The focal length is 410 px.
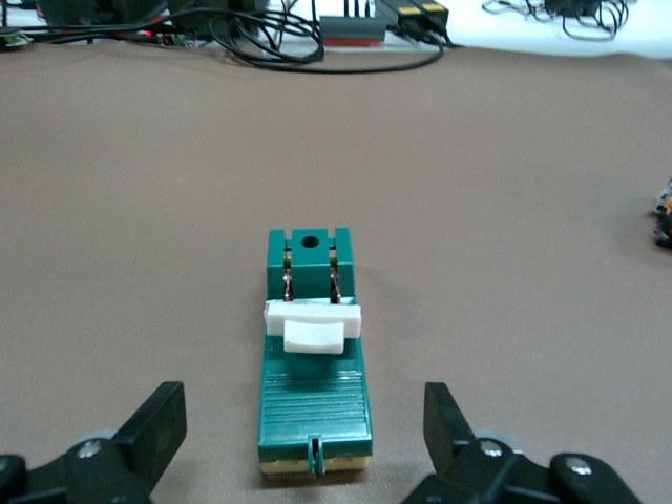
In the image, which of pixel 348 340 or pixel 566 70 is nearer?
pixel 348 340

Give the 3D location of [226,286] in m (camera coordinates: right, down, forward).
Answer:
(-0.066, 0.017, 0.240)

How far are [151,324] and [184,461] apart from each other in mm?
78

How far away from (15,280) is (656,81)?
665 mm

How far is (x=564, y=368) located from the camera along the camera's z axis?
20.5 centimetres

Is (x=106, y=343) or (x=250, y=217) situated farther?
(x=250, y=217)

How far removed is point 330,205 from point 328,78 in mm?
241

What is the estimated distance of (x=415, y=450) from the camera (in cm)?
17.4

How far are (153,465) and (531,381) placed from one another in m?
0.169

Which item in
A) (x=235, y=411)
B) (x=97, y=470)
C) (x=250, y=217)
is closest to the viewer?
(x=97, y=470)

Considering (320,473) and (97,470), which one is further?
(320,473)

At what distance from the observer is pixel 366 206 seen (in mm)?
299

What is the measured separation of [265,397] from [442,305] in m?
0.118

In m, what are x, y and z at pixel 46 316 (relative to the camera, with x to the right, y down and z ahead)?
(-0.160, 0.033, 0.221)

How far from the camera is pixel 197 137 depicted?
366 millimetres

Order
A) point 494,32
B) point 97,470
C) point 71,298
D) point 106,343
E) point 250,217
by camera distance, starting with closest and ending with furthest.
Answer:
1. point 97,470
2. point 106,343
3. point 71,298
4. point 250,217
5. point 494,32

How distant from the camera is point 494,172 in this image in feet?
1.102

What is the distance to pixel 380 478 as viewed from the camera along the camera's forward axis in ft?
0.544

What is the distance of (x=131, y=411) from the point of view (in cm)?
18.4

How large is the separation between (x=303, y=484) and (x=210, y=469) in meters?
0.039

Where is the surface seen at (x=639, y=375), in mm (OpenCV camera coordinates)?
(151, 60, 203)

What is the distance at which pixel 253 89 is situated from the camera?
44.3 centimetres

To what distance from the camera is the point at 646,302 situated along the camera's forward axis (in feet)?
0.777
